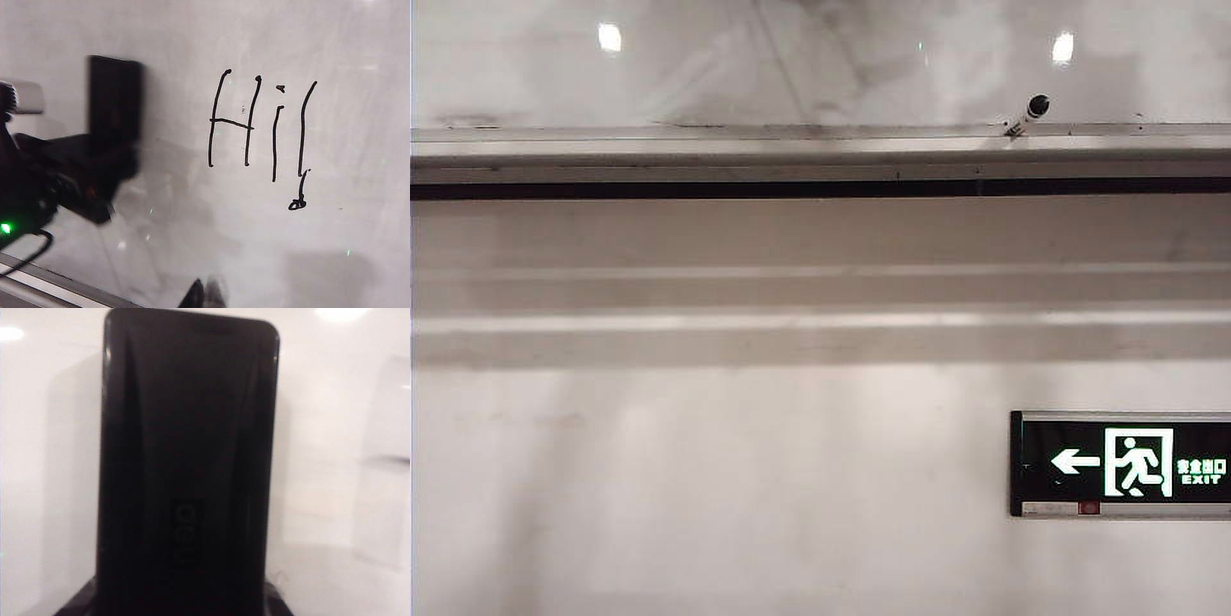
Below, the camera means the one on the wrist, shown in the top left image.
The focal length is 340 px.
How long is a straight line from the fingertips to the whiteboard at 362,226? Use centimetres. The gap is 24.5 centimetres.
